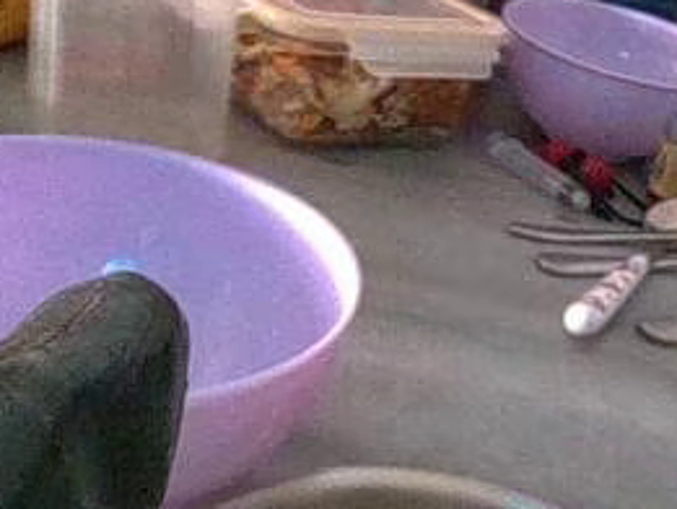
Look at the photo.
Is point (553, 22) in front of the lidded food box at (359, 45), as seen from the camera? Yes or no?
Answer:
no
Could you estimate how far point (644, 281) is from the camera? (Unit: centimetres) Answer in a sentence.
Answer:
The distance between the lens and point (644, 281) is 44.5 cm.
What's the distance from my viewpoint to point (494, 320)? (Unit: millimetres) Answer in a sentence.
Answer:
Relative to the camera, point (494, 320) sits at a depth of 391 mm.
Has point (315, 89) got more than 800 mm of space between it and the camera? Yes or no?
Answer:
no
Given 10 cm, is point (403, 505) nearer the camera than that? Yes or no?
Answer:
no
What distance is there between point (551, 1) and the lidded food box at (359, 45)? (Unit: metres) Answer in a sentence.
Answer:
Going straight from point (551, 1) to the lidded food box at (359, 45) covers 0.202 m.
